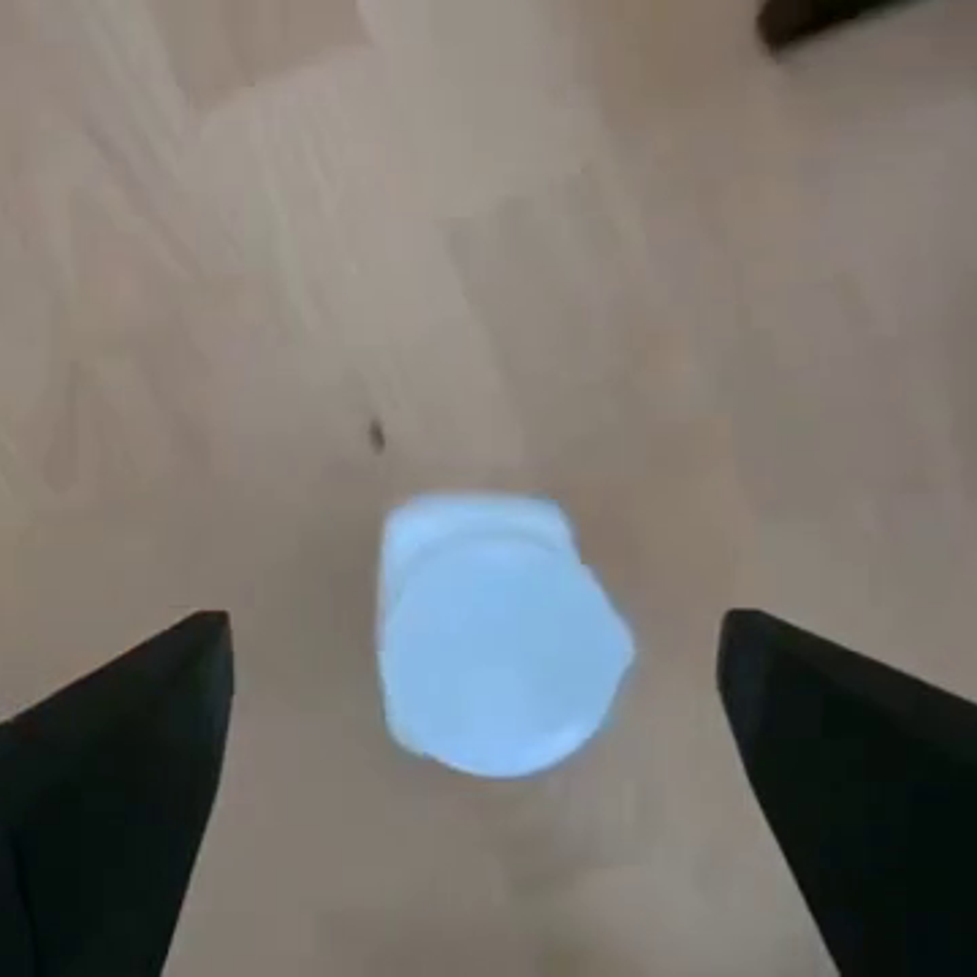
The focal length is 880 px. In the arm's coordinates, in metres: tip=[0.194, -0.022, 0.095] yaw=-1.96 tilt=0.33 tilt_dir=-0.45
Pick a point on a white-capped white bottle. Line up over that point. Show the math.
White-capped white bottle: at (500, 644)
Going straight down, the gripper lands at: (458, 612)
Error right in the image ≈ 0.006 m
Error up in the image ≈ -0.005 m
Image right, in the arm's axes = (cos(yaw), sin(yaw)) = (cos(-1.96), sin(-1.96)) = (-0.379, -0.925)
Image up, in the arm's axes = (-sin(yaw), cos(yaw)) = (0.925, -0.379)
Move = error right × image right + error up × image up = 0.006 × (-0.379, -0.925) + (-0.005) × (0.925, -0.379) = (-0.007, -0.004) m
Target = tip + move = (0.194, -0.022) + (-0.007, -0.004) = (0.187, -0.026) m
Length of the move = √((-0.007)² + (-0.004)²) = 0.008 m
Lined up to begin with (within 0.02 m)? 0.008 < 0.02, so yes
